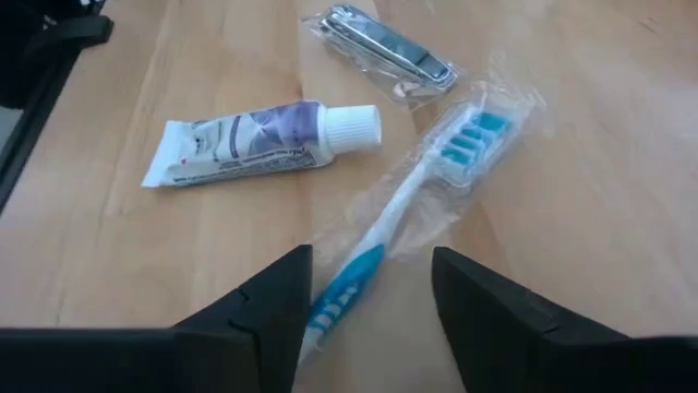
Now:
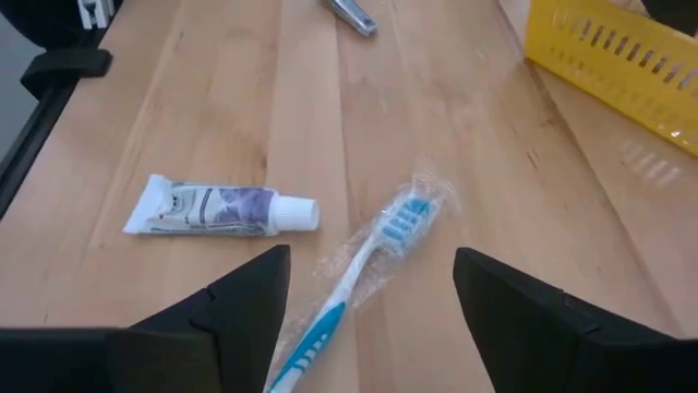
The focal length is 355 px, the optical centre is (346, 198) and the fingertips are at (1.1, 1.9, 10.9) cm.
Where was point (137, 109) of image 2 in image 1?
[146, 67]
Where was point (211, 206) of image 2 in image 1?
[242, 135]
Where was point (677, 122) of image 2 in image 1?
out of view
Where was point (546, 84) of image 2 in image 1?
out of view
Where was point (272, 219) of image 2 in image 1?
[323, 137]
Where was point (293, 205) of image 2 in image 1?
[348, 116]
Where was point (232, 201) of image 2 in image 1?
[269, 122]
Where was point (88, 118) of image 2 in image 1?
[93, 84]
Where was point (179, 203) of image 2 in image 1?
[203, 143]
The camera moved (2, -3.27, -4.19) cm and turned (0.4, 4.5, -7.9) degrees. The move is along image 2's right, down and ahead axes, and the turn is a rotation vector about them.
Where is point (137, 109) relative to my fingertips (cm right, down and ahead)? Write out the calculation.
In image 1: (146, 67)
Lens distortion: small
Corrected for the turn = (146, 67) rotated by (-0.4, -4.5, 7.9) degrees = (129, 34)
Parallax in y = 34 - 109 = -75 px
Pixels from centre = 34 - 198 = -164 px
Depth = (focal length * move down - pixels from centre * move ahead) / parallax = (355 * (-3.27) - (-164) * (-4.19)) / (-75) = (-1160.85 - 687.16) / (-75) = -1848.01 / (-75) = 24.6 cm
Right of the camera: about -14.6 cm
Down from the camera: about -6.2 cm
From the fingertips = (right, down, depth) - fingertips = (-14.6, -6.2, 24.6) - (1.1, 1.9, 10.9) = (-15.7, -8.1, 13.7) cm
Would the fingertips close on that exact spot? no
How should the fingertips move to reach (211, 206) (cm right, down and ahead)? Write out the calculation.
In image 1: (242, 135)
Lens distortion: small
Corrected for the turn = (242, 135) rotated by (-0.4, -4.5, 7.9) degrees = (221, 120)
Parallax in y = 120 - 206 = -86 px
Pixels from centre = 120 - 198 = -78 px
Depth = (focal length * move down - pixels from centre * move ahead) / parallax = (355 * (-3.27) - (-78) * (-4.19)) / (-86) = (-1160.85 - 326.82) / (-86) = -1487.67 / (-86) = 17.3 cm
Right of the camera = (x - centre x) * depth / focal length = (211 - 346) * 17.3 / 355 = -6.6 cm
Down from the camera = (y - centre y) * depth / focal length = (206 - 198) * 17.3 / 355 = 0.4 cm
From the fingertips = (right, down, depth) - fingertips = (-6.6, 0.4, 17.3) - (1.1, 1.9, 10.9) = (-7.7, -1.5, 6.4) cm
Would the fingertips close on that exact spot? no
